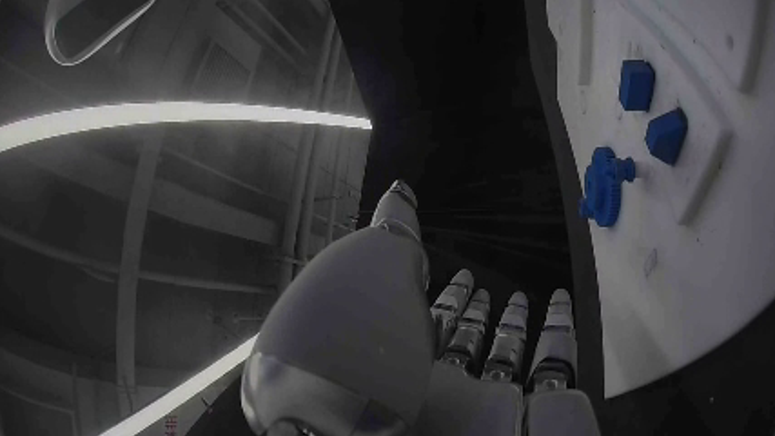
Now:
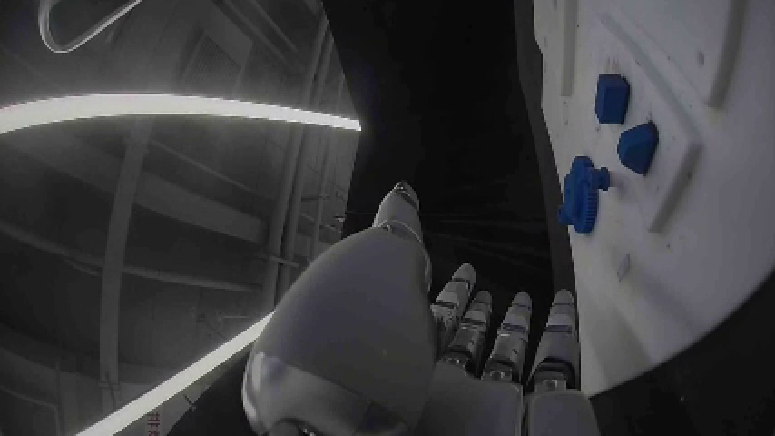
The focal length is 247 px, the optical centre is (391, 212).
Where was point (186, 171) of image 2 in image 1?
[198, 177]
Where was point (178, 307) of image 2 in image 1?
[194, 311]
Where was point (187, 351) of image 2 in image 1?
[204, 353]
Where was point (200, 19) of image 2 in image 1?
[208, 25]
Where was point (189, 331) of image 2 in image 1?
[205, 334]
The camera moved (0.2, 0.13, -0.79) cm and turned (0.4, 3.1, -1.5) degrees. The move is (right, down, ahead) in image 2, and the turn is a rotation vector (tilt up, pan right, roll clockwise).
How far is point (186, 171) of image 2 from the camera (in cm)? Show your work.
Same point in image 1: (198, 177)
Lens distortion: too large to triangulate
Estimated depth ≈ 162.9 cm
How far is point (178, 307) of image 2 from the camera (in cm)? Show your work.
Same point in image 1: (194, 311)
Lens distortion: too large to triangulate
Estimated depth ≈ 179.4 cm
